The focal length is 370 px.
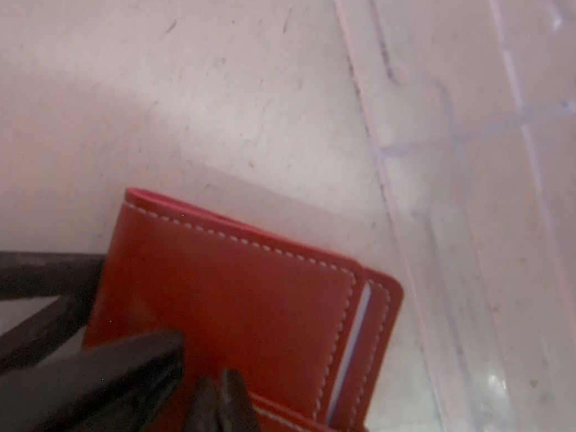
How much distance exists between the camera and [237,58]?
106mm

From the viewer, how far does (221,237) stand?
9.5 centimetres

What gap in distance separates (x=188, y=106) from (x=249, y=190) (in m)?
0.03

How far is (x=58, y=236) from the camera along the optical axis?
0.10 meters

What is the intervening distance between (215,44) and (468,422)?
0.13 m

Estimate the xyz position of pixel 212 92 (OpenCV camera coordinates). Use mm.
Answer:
(-23, -34, 106)

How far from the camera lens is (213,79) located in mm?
106

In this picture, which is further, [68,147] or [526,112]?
[526,112]

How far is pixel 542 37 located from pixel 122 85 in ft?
0.40

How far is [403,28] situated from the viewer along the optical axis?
113mm

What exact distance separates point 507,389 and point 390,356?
35mm

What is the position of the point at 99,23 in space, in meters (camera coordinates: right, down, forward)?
(-0.056, -0.053, 0.098)

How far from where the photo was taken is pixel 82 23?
97 mm

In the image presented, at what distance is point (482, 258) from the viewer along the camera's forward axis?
0.12 m

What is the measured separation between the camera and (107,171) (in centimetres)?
10.4

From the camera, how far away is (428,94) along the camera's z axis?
0.382 feet

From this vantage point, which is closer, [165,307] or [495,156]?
[165,307]

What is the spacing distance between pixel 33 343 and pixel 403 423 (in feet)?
0.36

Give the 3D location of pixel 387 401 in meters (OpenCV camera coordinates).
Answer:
(0.028, 0.051, 0.126)

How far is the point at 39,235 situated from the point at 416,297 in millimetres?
114
